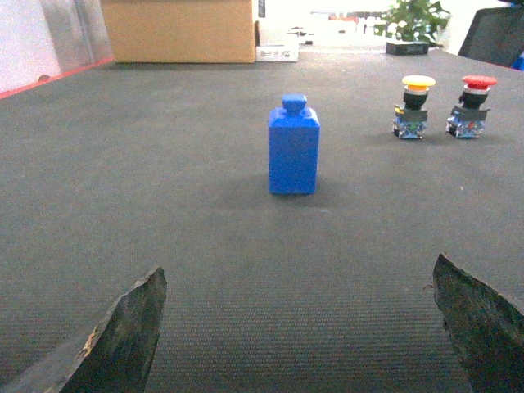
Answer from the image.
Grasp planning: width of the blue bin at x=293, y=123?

4.5 cm.

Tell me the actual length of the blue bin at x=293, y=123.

9.3 cm.

